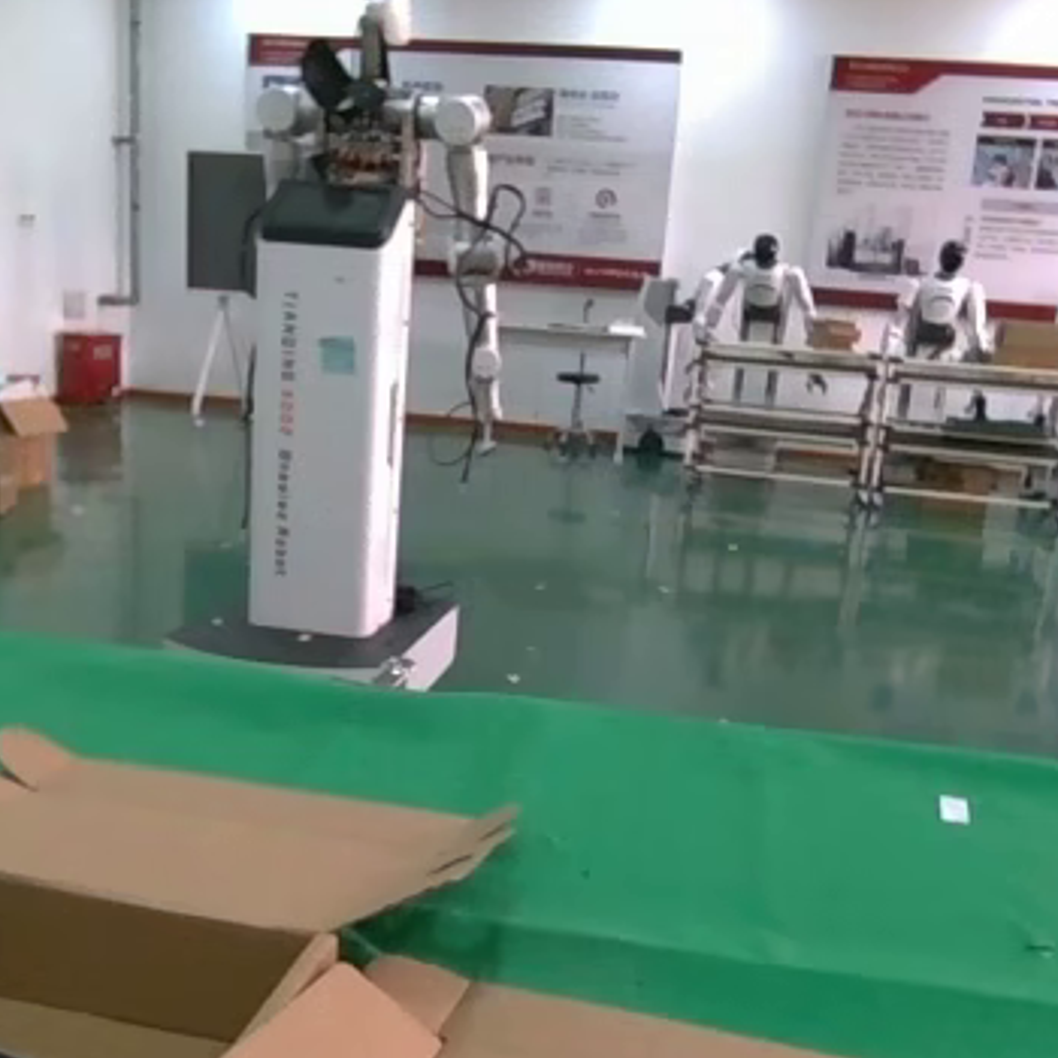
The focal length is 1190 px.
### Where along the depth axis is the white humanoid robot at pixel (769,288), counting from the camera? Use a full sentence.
The depth of the white humanoid robot at pixel (769,288) is 629 centimeters.

